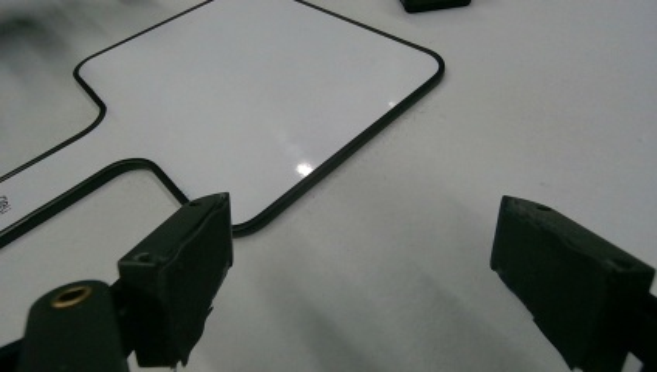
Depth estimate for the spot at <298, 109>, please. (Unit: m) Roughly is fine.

0.18 metres

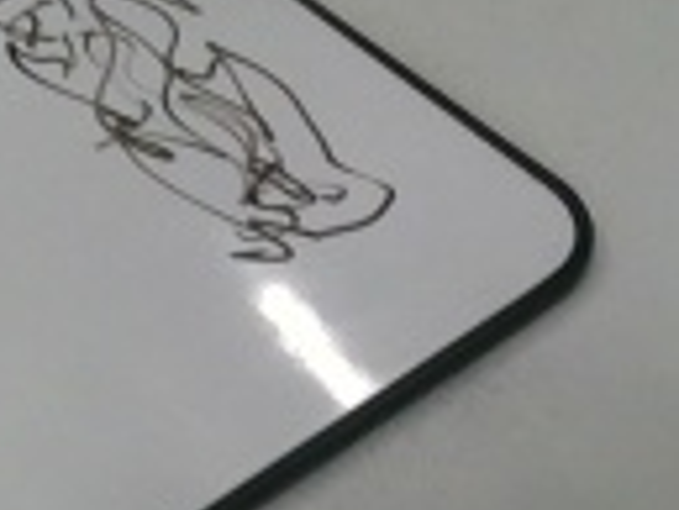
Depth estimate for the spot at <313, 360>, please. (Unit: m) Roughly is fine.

0.21 metres

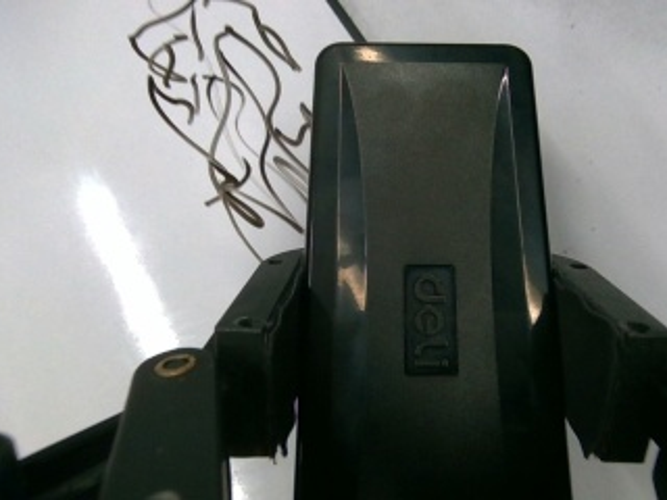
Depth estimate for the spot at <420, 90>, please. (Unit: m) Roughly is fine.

0.08 metres

